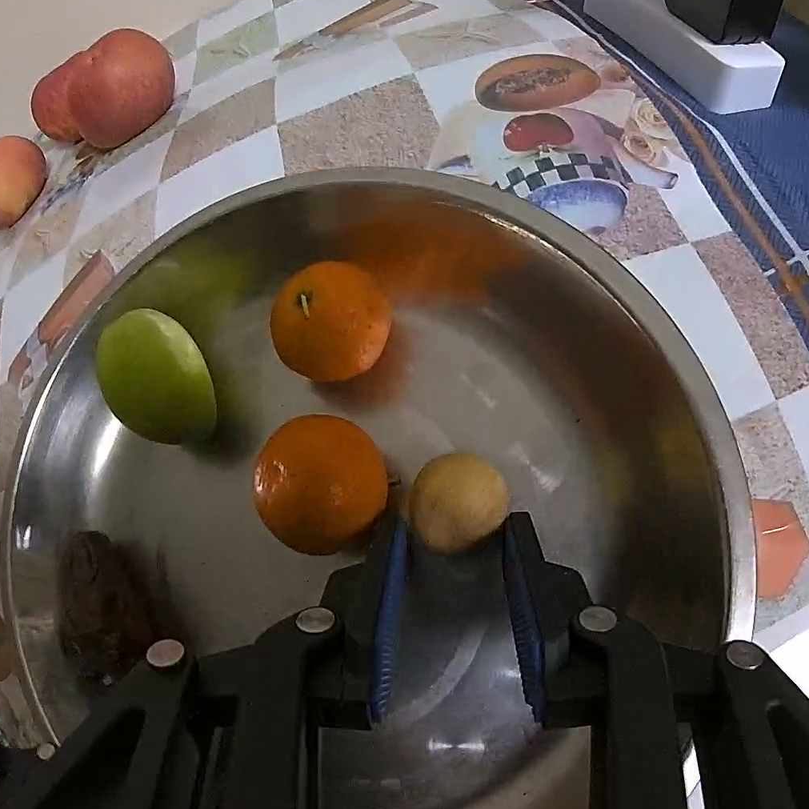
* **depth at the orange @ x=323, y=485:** 11.0cm
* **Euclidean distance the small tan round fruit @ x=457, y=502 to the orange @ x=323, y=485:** 3.3cm
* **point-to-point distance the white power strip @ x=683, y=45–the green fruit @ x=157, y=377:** 24.8cm
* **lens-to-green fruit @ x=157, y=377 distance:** 12.9cm
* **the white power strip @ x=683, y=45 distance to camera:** 15.9cm
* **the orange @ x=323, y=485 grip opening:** 3.3cm
